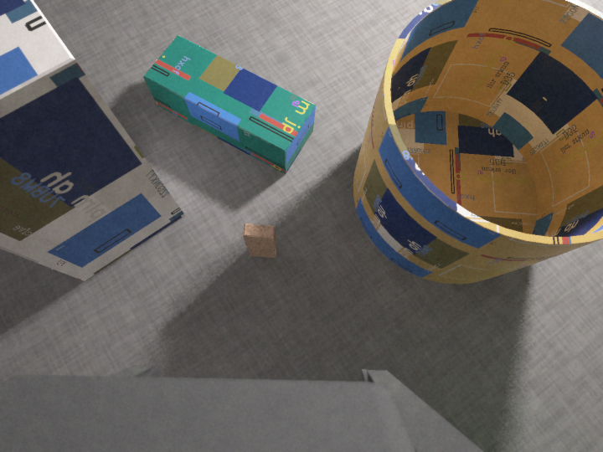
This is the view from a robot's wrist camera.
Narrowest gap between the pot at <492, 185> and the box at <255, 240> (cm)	6.7 cm
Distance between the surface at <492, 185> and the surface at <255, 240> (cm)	19.9 cm
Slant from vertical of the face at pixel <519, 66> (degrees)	1°
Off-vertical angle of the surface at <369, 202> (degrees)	2°
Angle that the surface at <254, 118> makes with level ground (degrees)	0°
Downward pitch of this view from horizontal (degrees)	72°
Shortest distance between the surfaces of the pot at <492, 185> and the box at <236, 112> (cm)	4.3 cm
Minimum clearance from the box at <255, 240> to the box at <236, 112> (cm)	6.1 cm
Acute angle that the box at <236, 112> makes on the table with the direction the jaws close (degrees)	29°
